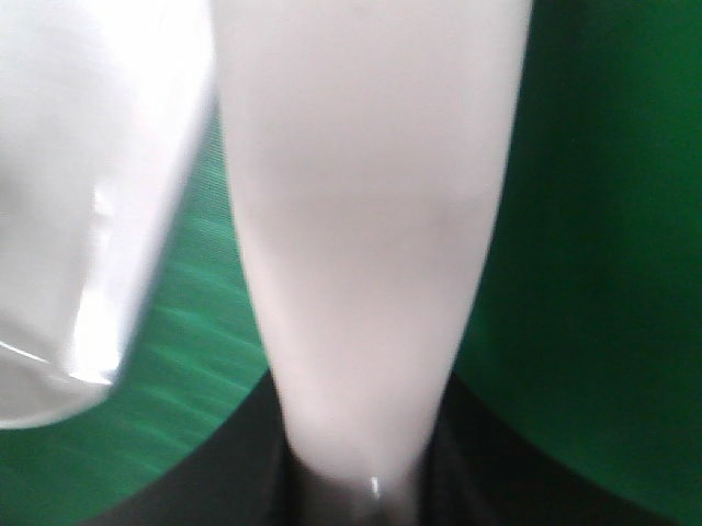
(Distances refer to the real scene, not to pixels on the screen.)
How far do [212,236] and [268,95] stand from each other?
15.3cm

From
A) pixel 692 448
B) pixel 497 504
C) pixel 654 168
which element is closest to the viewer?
pixel 497 504

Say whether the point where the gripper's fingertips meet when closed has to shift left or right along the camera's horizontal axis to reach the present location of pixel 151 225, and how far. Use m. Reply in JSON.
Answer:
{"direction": "left", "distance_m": 0.080}

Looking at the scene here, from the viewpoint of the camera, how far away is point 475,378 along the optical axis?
0.704 feet

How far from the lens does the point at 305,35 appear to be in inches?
2.71

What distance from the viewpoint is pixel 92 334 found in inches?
8.96

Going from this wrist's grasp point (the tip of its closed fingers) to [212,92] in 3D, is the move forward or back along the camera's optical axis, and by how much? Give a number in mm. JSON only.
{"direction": "forward", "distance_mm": 68}

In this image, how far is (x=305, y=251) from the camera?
0.248ft

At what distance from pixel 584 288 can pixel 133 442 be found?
203 millimetres

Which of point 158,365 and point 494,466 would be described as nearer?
point 494,466

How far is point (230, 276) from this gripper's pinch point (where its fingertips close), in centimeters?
11.3

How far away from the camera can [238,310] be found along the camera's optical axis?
224mm

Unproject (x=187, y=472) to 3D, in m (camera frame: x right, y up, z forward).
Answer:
(-0.021, -0.030, 0.072)

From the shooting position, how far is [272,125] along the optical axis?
0.073m

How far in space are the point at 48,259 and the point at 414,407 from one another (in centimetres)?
19.7

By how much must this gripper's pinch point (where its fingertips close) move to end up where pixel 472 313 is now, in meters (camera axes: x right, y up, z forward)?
(0.040, 0.007, 0.061)

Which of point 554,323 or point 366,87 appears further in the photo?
point 554,323

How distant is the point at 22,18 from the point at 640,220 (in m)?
0.240

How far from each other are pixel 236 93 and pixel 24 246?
0.194 meters

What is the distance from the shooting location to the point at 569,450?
0.724 feet

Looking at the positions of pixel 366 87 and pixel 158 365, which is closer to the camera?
pixel 366 87

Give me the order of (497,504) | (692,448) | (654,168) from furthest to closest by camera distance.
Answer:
(692,448)
(654,168)
(497,504)

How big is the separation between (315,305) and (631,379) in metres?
0.180

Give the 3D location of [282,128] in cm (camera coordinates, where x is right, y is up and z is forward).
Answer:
(-0.9, 1.6, 7.3)

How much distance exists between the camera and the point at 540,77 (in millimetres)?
189

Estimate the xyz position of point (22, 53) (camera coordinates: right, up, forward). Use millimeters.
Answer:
(-125, 73, 209)

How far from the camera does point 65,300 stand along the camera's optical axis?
9.08 inches
